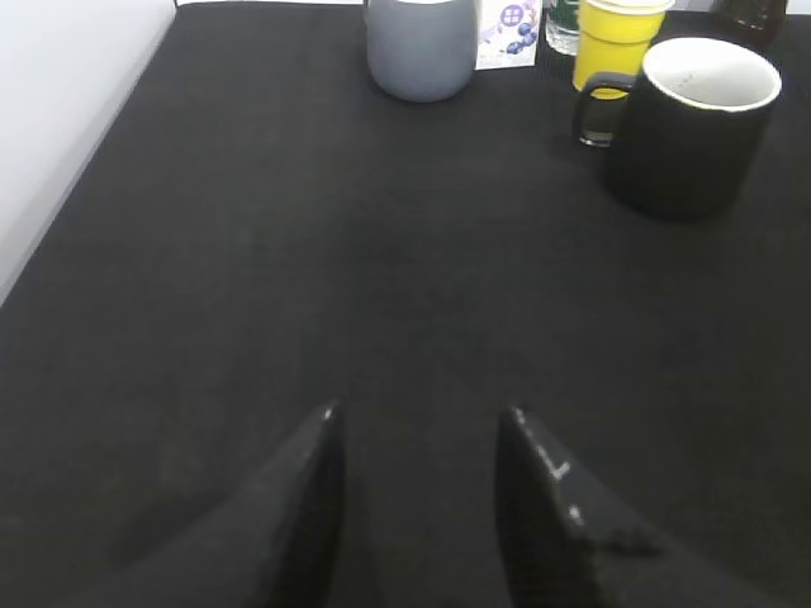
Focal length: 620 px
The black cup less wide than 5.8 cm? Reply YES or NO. NO
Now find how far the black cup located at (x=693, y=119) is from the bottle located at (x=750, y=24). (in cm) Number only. 24.6
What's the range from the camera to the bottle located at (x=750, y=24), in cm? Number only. 53.6
